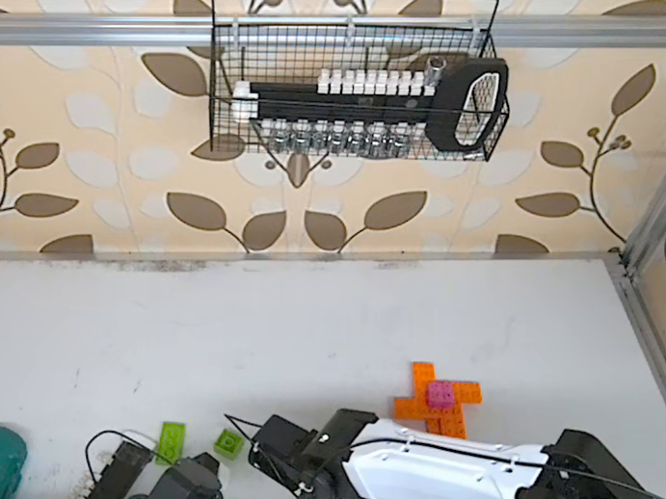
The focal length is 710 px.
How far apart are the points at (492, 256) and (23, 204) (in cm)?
81.5
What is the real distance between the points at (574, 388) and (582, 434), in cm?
56.6
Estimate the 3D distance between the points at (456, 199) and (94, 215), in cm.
60.3
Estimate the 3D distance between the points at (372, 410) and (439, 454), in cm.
10.1
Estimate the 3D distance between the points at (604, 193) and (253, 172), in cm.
57.6
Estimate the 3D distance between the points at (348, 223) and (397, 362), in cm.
26.9
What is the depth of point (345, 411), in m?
0.697
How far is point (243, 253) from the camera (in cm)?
126.1
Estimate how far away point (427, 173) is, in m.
1.135
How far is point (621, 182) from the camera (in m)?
1.139
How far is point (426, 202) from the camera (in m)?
1.178
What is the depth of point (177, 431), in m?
1.011
